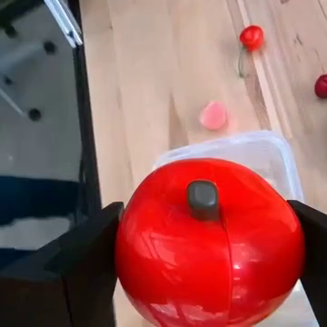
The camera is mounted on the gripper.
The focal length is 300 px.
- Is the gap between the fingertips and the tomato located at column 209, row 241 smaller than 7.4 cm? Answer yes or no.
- yes
